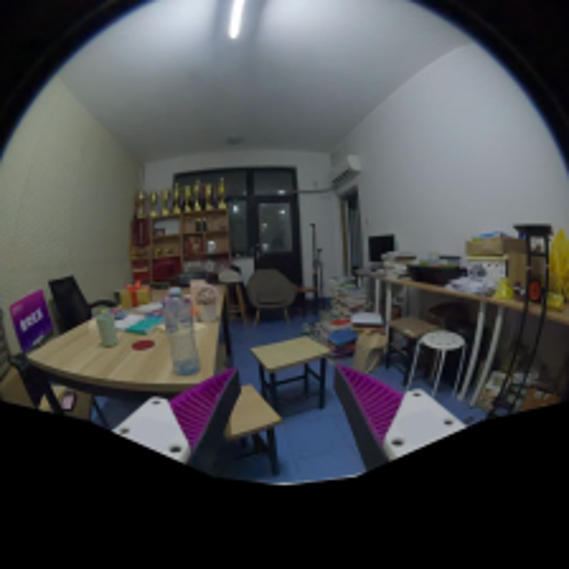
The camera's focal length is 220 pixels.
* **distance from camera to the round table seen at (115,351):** 1.8 ft.
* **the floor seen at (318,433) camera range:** 3.6 ft.
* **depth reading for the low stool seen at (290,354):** 4.1 ft.
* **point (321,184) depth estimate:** 13.2 ft.
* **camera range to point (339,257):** 14.1 ft.
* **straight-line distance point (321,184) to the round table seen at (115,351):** 14.0 ft.
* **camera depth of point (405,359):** 6.1 ft.
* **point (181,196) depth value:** 10.6 ft.
